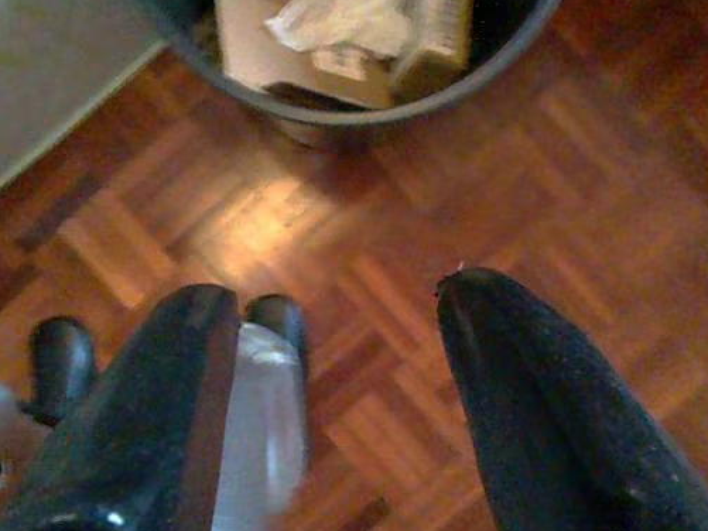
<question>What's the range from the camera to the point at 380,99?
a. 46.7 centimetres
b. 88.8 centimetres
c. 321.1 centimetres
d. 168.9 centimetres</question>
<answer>a</answer>
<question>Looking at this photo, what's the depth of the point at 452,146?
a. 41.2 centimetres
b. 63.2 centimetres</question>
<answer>b</answer>
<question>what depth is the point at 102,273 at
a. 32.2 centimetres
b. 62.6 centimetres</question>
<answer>b</answer>
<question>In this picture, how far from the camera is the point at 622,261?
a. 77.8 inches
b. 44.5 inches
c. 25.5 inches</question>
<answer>c</answer>
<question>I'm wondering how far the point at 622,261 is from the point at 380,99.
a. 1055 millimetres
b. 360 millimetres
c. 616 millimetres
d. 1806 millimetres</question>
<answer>b</answer>
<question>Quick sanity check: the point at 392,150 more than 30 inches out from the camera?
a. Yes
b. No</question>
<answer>b</answer>
